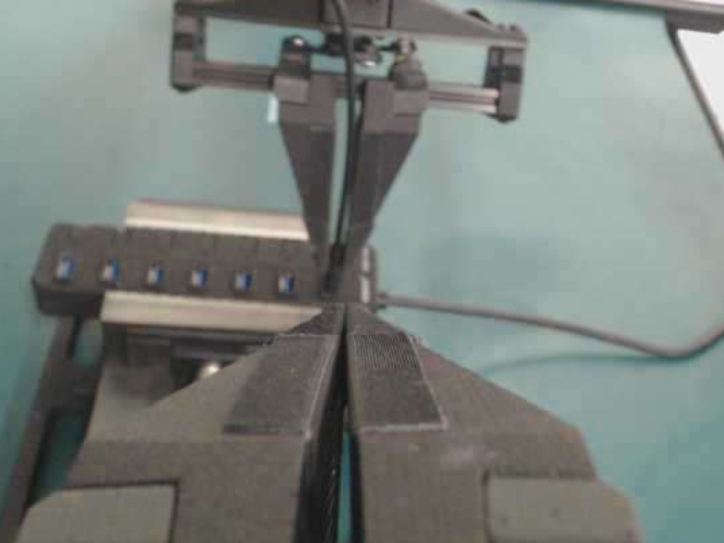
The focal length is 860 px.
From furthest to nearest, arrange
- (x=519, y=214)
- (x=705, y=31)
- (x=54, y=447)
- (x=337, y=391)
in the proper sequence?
(x=705, y=31), (x=519, y=214), (x=54, y=447), (x=337, y=391)

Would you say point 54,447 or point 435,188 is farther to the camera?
point 435,188

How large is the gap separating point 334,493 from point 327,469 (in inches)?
0.50

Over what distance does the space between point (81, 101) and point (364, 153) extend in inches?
12.66

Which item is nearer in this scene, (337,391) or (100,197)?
(337,391)

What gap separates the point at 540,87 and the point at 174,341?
37.6 cm

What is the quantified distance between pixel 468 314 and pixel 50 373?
8.30 inches

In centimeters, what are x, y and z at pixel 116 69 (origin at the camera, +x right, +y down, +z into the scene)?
(-16.4, -13.5, 57.8)

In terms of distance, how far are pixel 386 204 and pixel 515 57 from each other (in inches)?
8.08

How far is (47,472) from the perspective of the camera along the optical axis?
14.52 inches

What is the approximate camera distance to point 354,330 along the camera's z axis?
0.096 meters

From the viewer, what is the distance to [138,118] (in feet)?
1.784

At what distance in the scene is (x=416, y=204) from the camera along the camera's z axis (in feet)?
1.693

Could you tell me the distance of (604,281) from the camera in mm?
491

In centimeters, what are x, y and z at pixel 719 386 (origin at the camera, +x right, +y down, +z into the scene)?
(18.7, 6.1, 44.7)

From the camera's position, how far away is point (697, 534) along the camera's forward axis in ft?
1.267

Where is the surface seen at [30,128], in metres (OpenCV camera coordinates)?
(-0.202, -0.087, 0.526)

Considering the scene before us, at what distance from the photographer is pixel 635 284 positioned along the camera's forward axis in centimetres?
49.4

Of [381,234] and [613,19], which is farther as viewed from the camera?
[613,19]

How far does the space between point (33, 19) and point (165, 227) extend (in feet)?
0.987

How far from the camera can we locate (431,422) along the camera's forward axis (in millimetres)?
62

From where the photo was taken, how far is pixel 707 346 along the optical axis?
18.30 inches

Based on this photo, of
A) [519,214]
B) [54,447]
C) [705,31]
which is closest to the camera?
[54,447]
